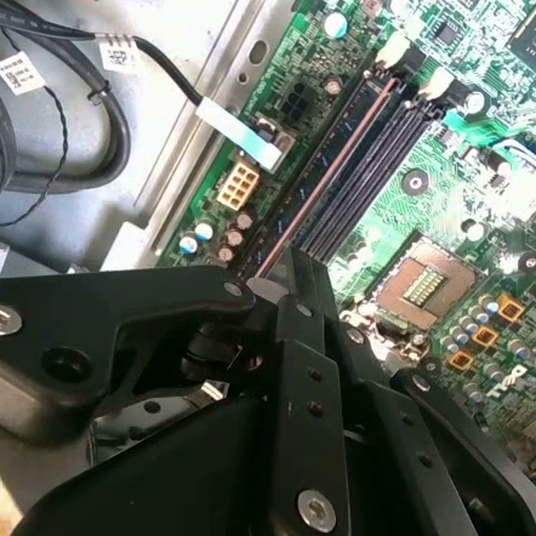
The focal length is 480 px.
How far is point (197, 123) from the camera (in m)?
0.208
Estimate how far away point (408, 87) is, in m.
0.186
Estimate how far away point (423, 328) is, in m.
0.247
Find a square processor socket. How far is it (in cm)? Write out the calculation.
Pixel: (431, 279)
Opposite edges: (401, 318), (451, 255)
Span in the image = sqrt((451 - 401)**2 + (318 - 255)**2) = 80 px
Actual span ~ 4.0 cm
Distance from the camera = focal length * actual span / span in the image = 480 * 4.0 / 80 = 24.0 cm
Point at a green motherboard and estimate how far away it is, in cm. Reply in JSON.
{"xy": [500, 266], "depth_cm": 23.4}
